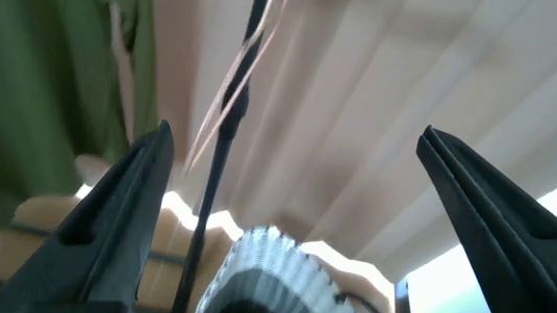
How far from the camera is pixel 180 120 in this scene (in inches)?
31.30

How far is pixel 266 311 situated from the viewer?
0.875 m

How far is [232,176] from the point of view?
3.215 feet

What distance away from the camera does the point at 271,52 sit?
61.6cm

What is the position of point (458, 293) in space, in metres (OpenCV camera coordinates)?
(0.517, 0.395, 0.979)

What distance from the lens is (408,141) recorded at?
789 mm

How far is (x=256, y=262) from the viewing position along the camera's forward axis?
780 mm

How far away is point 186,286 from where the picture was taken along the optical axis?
3.056 ft

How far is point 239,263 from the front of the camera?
745mm

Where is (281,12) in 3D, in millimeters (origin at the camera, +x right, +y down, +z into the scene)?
(5, -234, 551)

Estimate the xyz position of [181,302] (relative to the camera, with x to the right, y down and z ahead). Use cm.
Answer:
(-26.5, 39.9, 92.4)

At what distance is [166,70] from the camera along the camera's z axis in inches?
26.23

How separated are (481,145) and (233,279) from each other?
2.038 ft
